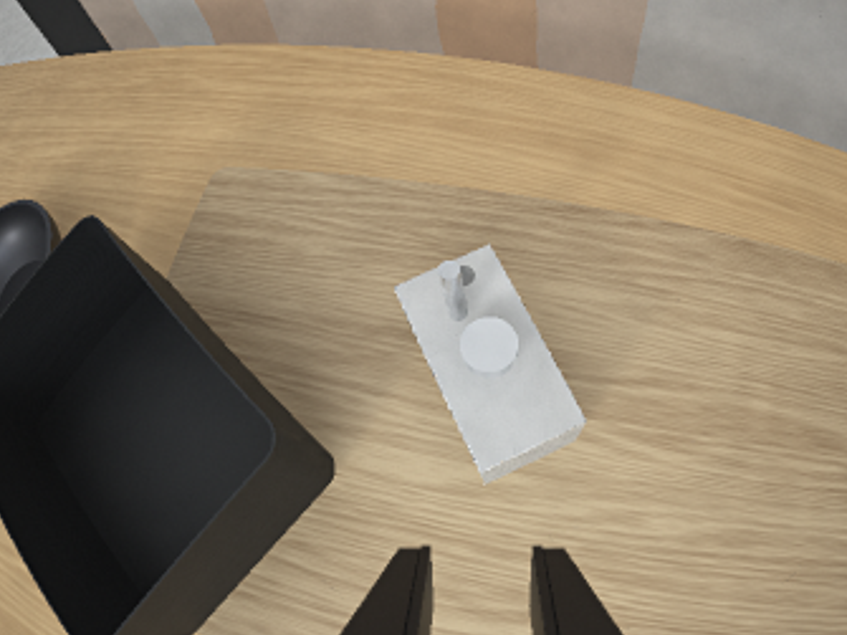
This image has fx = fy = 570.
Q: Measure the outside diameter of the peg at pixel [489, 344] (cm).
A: 3
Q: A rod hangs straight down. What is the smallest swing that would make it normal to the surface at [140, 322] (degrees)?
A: 1
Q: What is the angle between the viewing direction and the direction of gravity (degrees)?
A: 24
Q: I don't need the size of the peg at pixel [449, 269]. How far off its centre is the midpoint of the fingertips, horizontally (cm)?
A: 14
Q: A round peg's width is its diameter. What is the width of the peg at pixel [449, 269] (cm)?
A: 1
